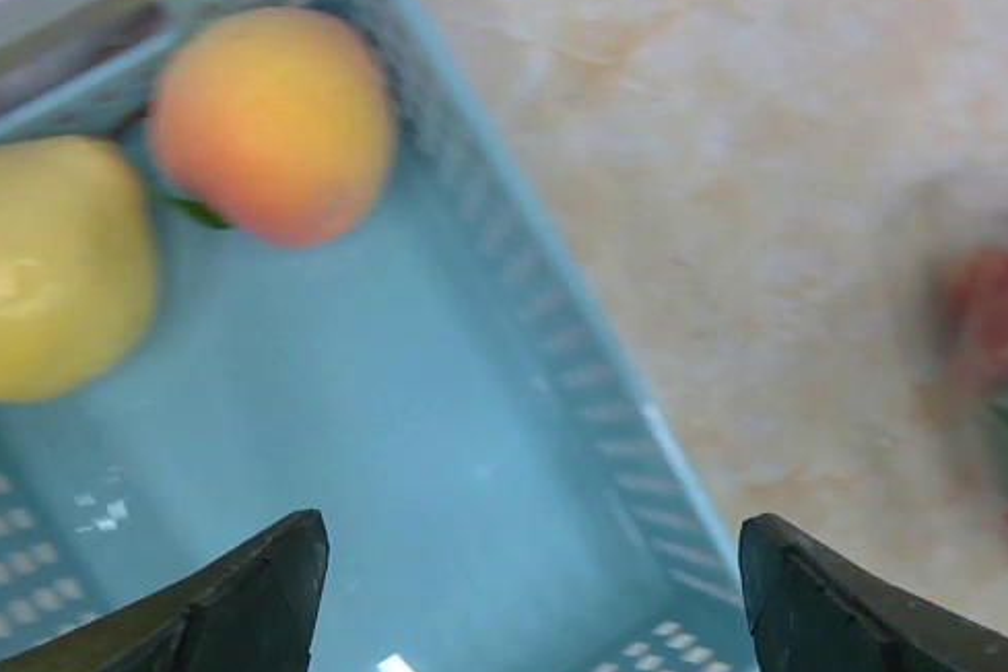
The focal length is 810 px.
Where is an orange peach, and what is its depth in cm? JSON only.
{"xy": [275, 116], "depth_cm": 24.4}
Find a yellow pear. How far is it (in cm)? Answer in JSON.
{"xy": [13, 260], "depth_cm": 23.8}
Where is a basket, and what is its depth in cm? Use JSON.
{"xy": [530, 642], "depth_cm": 33.1}
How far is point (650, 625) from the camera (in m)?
0.328
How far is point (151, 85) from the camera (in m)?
0.275
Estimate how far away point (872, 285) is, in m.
0.355
